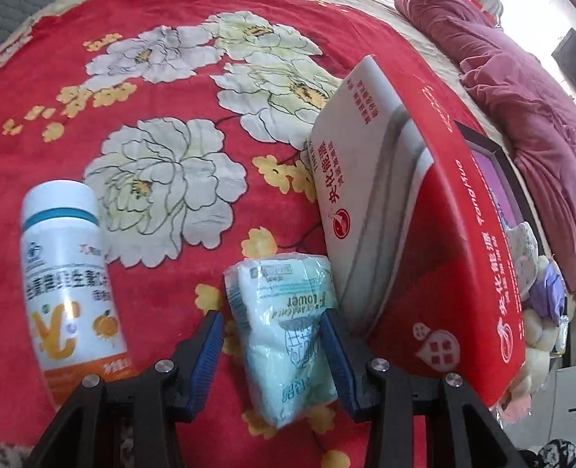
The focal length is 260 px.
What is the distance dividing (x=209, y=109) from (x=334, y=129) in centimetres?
9.5

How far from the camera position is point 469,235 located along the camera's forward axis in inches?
3.06

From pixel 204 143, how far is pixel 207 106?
4.0 centimetres

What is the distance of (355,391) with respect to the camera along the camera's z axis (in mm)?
67

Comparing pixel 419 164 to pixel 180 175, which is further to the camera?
pixel 180 175

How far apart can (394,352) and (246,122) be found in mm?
168

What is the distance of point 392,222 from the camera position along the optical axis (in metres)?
0.101

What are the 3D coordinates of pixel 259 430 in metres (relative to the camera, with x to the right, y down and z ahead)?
(-0.013, 0.096, 0.099)

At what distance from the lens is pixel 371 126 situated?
112 millimetres

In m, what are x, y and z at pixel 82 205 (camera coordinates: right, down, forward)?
(-0.099, -0.016, 0.096)

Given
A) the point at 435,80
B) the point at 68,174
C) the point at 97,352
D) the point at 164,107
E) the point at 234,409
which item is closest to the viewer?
the point at 97,352

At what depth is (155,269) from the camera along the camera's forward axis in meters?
0.120

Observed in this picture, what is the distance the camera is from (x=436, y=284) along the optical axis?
0.264 feet

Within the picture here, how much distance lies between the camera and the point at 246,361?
3.84 inches

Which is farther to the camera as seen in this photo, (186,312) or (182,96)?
(182,96)

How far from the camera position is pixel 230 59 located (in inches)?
8.47

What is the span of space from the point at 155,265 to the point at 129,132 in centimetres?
10.3

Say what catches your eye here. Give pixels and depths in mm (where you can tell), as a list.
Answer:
- pale green tissue packet (283,333): 101 mm
- red floral bedspread (46,132)
- red-and-white box (423,224): 88 mm
- white bottle (66,287): 74 mm
